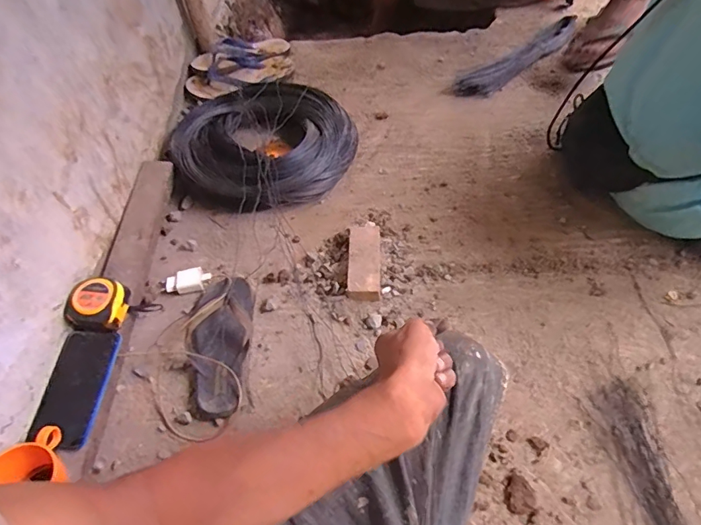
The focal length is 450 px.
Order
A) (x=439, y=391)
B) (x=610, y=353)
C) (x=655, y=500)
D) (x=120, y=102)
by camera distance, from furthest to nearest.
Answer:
(x=120, y=102), (x=610, y=353), (x=655, y=500), (x=439, y=391)

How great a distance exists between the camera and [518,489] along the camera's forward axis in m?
0.590

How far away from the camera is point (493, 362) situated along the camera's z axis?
1.691ft

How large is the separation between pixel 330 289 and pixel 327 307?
3.5cm

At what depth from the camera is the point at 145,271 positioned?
755 mm

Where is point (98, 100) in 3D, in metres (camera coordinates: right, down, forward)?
(-0.399, -0.258, 0.729)

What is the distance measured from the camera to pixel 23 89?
566 millimetres

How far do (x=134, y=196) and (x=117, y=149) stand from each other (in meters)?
0.082

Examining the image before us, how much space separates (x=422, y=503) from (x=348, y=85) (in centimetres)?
91.0

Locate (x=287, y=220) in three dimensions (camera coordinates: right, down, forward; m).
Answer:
(-0.117, -0.078, 0.846)

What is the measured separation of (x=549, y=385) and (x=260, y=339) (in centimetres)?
45.3

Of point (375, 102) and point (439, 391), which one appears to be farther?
point (375, 102)

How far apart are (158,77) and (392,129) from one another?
1.601 ft

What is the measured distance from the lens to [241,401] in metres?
0.658

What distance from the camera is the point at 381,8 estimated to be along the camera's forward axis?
1300mm

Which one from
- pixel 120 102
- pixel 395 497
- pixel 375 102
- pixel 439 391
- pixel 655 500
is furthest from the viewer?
pixel 375 102

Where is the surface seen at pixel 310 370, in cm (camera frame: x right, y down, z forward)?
(-6.1, 16.7, 69.6)

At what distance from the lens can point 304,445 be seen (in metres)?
0.325

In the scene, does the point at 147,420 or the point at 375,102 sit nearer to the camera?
the point at 147,420

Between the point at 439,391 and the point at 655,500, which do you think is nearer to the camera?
the point at 439,391

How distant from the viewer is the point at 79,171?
68.8 centimetres

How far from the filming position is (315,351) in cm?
71.3

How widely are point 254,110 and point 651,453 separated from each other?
2.932 ft
